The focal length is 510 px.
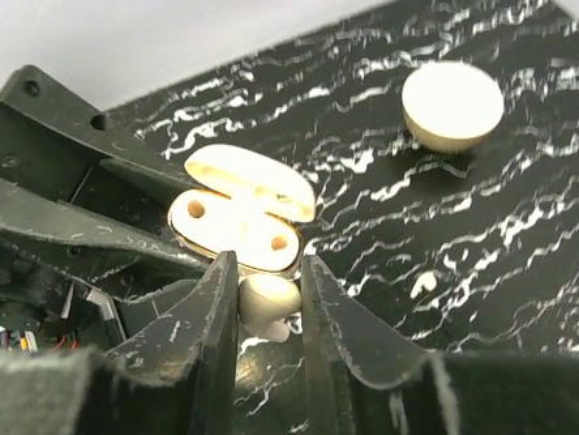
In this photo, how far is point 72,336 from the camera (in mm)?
518

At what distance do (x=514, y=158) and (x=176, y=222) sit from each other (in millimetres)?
539

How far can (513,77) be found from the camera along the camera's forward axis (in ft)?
2.270

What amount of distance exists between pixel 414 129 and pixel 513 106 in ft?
0.533

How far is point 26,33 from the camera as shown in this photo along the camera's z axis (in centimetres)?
60.1

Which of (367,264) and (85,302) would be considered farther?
(367,264)

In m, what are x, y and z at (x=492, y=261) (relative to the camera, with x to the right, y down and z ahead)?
(0.220, 0.048, 0.561)

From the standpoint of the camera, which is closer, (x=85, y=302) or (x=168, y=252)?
(x=168, y=252)

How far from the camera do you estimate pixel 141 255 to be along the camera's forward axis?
0.700 ft

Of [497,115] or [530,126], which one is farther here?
[530,126]

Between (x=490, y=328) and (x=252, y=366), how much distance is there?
0.801 ft

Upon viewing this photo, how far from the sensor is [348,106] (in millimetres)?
675

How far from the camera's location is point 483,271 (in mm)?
556

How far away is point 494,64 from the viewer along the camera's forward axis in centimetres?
70.4

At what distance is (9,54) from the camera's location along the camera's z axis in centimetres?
61.2

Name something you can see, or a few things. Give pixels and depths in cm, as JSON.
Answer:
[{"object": "earbud", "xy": [271, 306], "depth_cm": 13.9}, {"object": "table", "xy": [532, 47], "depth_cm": 71.9}, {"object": "bowl", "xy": [451, 106], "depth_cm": 63.2}, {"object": "charging case", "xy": [239, 227], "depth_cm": 19.3}]

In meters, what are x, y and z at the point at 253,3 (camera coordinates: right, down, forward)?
(-0.051, -0.306, 0.716)

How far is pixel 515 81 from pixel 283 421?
1.728 ft
